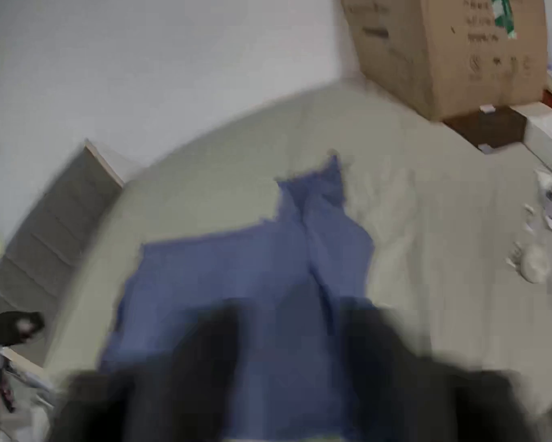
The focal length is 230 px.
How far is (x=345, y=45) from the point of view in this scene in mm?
780

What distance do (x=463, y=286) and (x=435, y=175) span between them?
0.726 ft

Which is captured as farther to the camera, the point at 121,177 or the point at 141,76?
the point at 121,177

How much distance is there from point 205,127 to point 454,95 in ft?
3.46

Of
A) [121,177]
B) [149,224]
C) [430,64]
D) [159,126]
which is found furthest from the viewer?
[121,177]

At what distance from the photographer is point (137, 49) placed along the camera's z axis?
731 millimetres

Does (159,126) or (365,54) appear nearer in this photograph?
(365,54)

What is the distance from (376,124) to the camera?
534 mm

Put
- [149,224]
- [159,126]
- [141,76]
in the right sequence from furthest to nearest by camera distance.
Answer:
[159,126], [141,76], [149,224]

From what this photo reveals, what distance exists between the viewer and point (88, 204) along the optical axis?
3.181 ft

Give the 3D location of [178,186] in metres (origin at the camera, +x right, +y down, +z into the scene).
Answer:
(-0.350, -0.120, 0.770)

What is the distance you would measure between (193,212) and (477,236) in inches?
24.96

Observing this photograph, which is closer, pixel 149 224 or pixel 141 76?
pixel 149 224

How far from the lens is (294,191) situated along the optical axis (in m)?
0.47

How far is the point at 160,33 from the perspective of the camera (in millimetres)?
699

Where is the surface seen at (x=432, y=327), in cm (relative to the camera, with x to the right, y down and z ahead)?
(18.6, 13.3, 21.6)

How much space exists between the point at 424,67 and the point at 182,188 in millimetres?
799

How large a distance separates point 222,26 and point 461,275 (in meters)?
1.12

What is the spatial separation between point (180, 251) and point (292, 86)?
33.71 inches

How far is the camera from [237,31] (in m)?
0.74

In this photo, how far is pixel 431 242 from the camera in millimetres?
284

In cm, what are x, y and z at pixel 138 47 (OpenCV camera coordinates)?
(-65.3, -78.0, 72.6)

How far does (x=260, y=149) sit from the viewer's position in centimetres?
68.4
